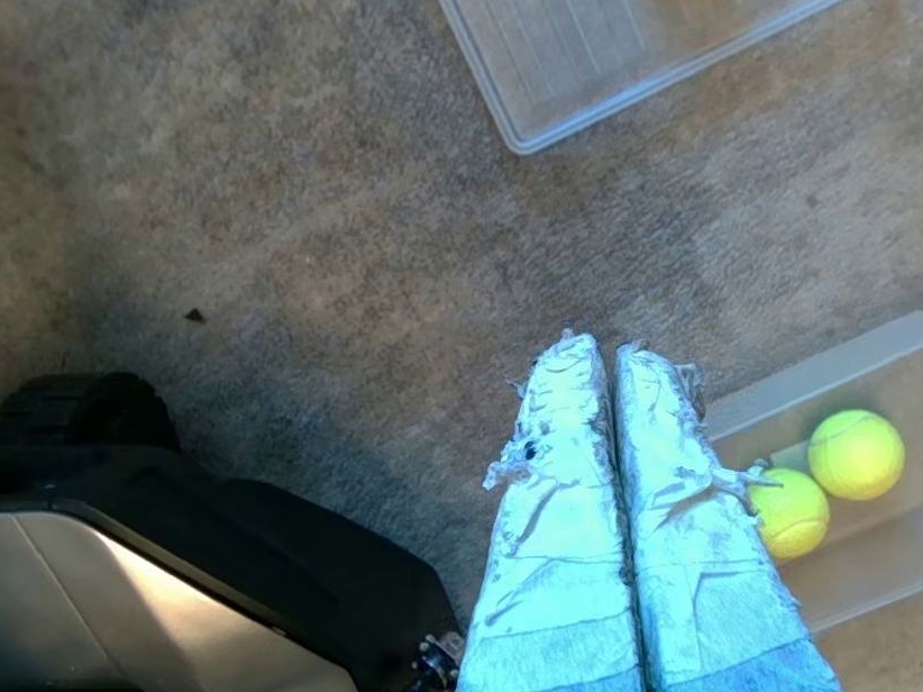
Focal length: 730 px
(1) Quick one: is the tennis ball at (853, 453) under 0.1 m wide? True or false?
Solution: true
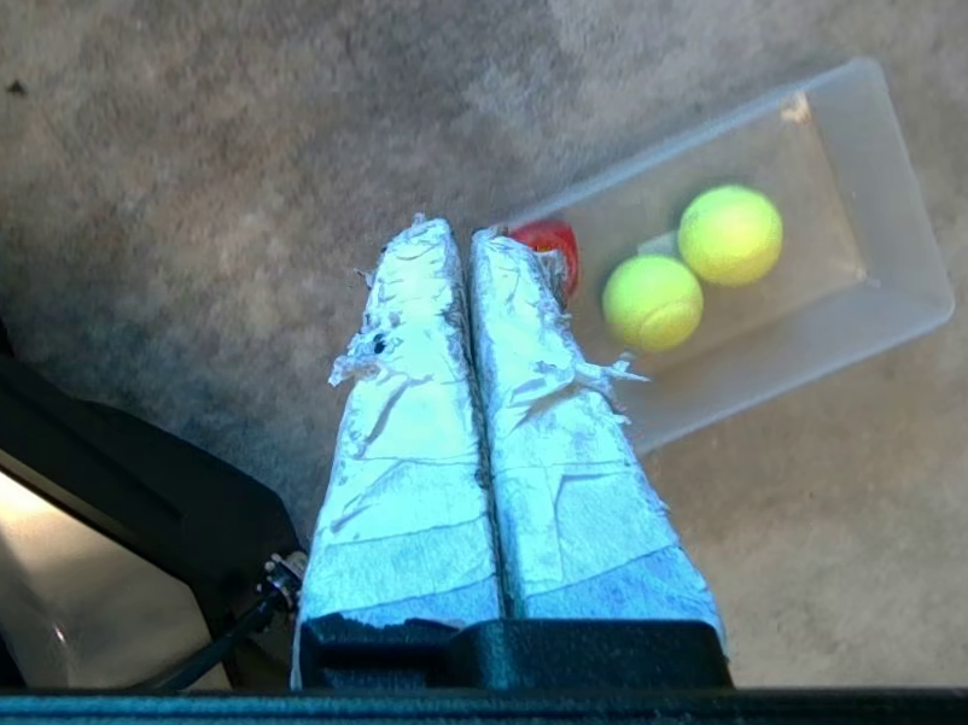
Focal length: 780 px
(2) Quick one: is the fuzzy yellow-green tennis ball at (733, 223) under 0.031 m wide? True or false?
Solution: false
